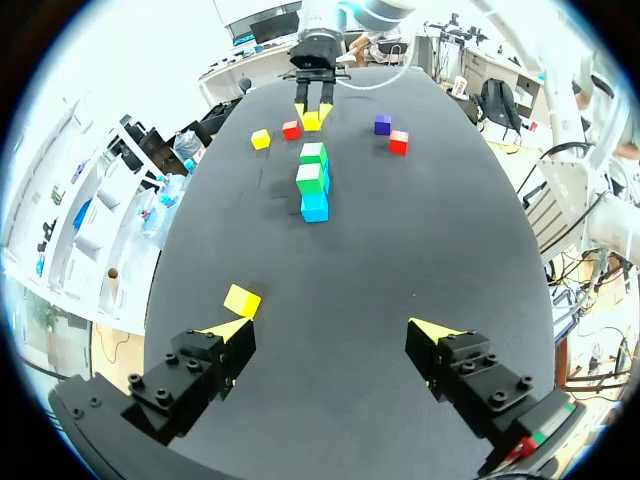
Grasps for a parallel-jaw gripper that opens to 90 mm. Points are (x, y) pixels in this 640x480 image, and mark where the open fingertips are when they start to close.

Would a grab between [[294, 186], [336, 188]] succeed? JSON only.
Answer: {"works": true}

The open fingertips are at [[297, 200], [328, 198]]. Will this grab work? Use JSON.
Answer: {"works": true}

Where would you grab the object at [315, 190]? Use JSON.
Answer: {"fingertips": [[294, 196], [332, 191]]}

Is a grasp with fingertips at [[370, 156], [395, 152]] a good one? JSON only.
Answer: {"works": false, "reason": "finger_hits_object"}

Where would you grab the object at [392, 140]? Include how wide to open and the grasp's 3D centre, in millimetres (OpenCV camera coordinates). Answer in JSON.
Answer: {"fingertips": [[384, 145], [412, 148]], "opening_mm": 51, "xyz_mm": [120, -171, 326]}

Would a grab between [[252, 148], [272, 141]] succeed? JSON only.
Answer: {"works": true}

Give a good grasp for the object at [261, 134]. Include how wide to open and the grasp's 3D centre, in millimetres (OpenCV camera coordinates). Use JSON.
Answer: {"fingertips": [[251, 146], [274, 138]], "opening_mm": 53, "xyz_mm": [-144, -221, 402]}

